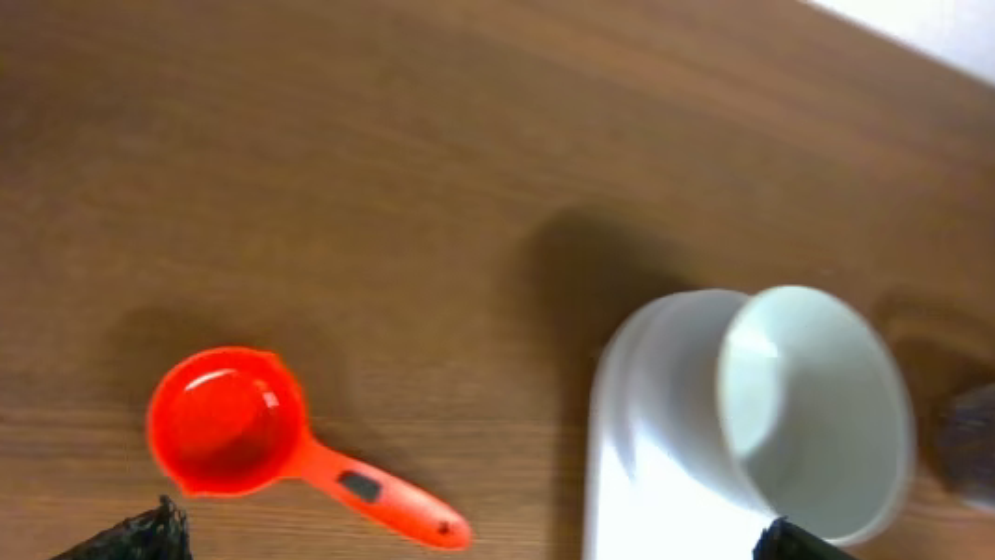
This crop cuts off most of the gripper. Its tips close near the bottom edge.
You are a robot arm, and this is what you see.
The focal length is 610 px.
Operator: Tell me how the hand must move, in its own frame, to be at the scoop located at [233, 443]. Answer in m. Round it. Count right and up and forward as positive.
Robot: -0.11, -0.08, 0.14
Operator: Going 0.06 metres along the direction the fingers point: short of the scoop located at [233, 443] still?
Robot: Yes.
